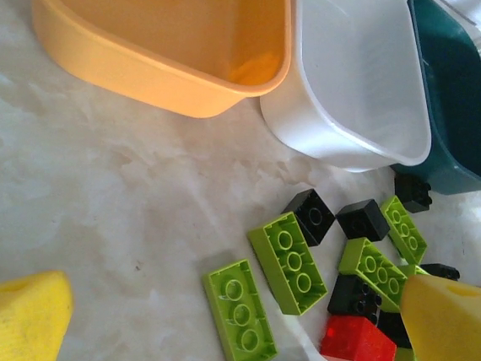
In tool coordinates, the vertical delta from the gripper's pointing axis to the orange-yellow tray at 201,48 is 1.6 inches up.
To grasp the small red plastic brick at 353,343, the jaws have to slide right.
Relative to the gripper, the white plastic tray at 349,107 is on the right.
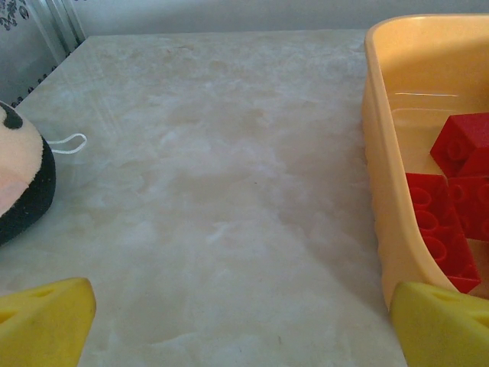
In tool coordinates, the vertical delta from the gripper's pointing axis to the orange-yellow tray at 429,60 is 2.3 inches up.
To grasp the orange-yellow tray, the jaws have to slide right.
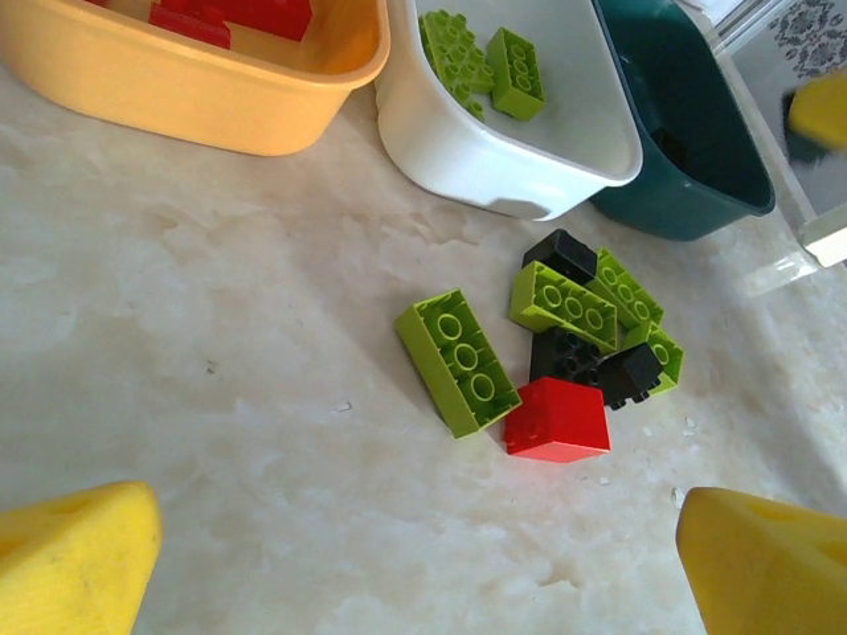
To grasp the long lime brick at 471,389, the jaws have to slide right.
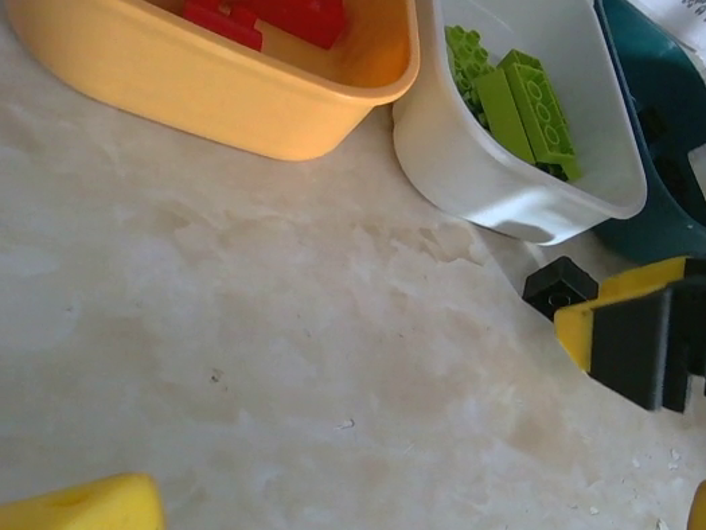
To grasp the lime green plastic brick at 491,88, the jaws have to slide right.
